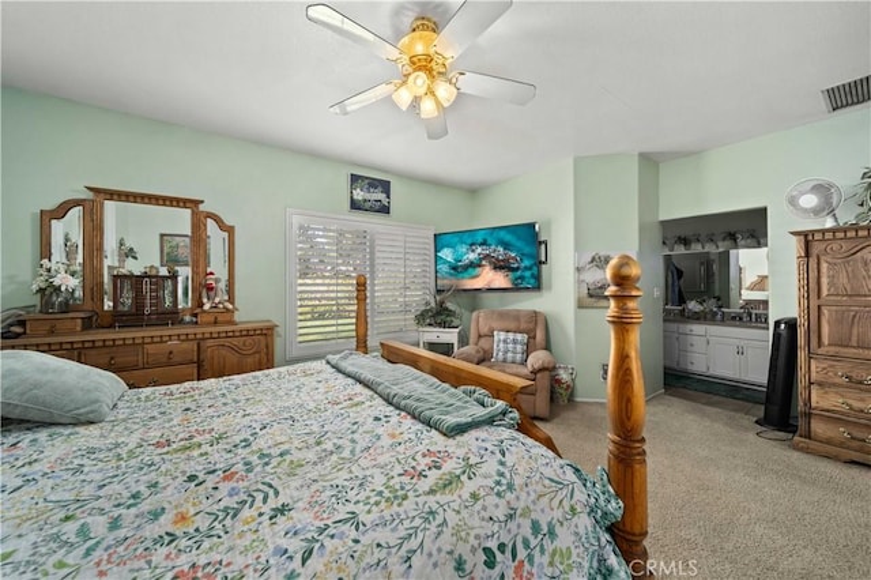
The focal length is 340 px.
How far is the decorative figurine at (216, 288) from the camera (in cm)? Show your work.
Edges: (209, 269), (209, 309)
True size ~ 35.4 cm
Apparent size = 309 - 269 = 40 px
Distance from the camera = focal length * true size / apparent size = 340 * 35.4 / 40 = 300.9 cm
